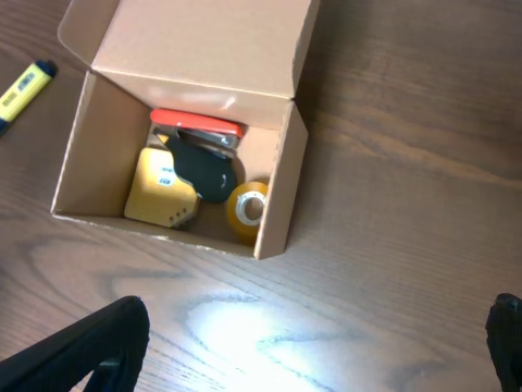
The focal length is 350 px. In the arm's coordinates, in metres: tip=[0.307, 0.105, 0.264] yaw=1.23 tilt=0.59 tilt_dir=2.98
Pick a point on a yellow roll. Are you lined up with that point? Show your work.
Yellow roll: pixel (252, 191)
Where the gripper would land: (345, 269)
Error right in the image ≈ -0.094 m
Error up in the image ≈ 0.079 m
Image right, in the arm's axes = (cos(yaw), sin(yaw)) = (cos(1.23), sin(1.23)) = (0.334, 0.942)
Image up, in the arm's axes = (-sin(yaw), cos(yaw)) = (-0.942, 0.334)
Move = error right × image right + error up × image up = -0.094 × (0.334, 0.942) + 0.079 × (-0.942, 0.334) = (-0.106, -0.062) m
Target = tip + move = (0.307, 0.105) + (-0.106, -0.062) = (0.201, 0.043) m
Length of the move = √((-0.106)² + (-0.062)²) = 0.123 m
Lined up (within 0.02 m)? 0.123 ≥ 0.02, so no
